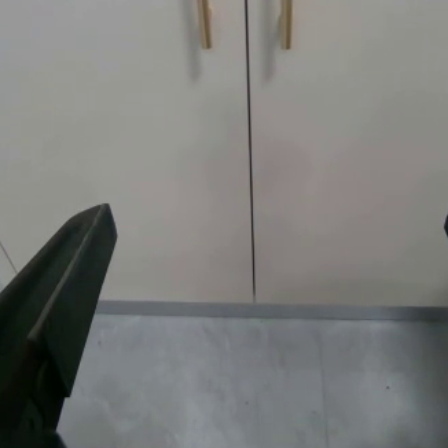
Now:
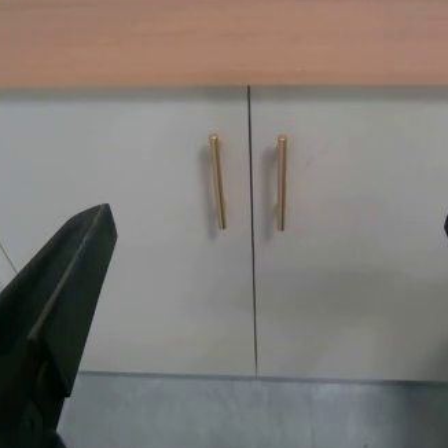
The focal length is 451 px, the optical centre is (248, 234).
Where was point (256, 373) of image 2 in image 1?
[254, 300]
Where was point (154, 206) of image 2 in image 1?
[116, 22]
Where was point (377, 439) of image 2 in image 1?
[400, 382]
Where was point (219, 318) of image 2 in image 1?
[207, 214]
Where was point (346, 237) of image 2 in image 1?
[372, 73]
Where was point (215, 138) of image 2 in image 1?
out of view
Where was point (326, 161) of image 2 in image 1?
out of view
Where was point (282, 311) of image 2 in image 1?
[286, 202]
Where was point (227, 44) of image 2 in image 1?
out of view
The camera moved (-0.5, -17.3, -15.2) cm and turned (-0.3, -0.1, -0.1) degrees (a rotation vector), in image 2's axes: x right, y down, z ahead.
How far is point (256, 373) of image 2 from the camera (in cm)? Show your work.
Same point in image 1: (254, 300)
Lens distortion: small
With the camera's turn undone = (254, 300) rotated by (0.3, 0.1, 0.1) degrees = (255, 298)
Parallax in y = 298 - 373 = -75 px
Pixels from centre = 298 - 234 = 64 px
Depth = (focal length * move down - pixels from centre * move ahead) / parallax = (451 * (-17.3) - 64 * (-15.2)) / (-75) = (-7802.3 - (-972.8)) / (-75) = -6829.5 / (-75) = 91.1 cm
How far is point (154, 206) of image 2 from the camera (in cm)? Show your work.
Same point in image 1: (116, 22)
Lens distortion: small
With the camera's turn undone = (116, 22) rotated by (0.3, 0.1, 0.1) degrees = (117, 19)
Parallax in y = 19 - 206 = -187 px
Pixels from centre = 19 - 234 = -215 px
Depth = (focal length * move down - pixels from centre * move ahead) / parallax = (451 * (-17.3) - (-215) * (-15.2)) / (-187) = (-7802.3 - 3268) / (-187) = -11070.3 / (-187) = 59.2 cm
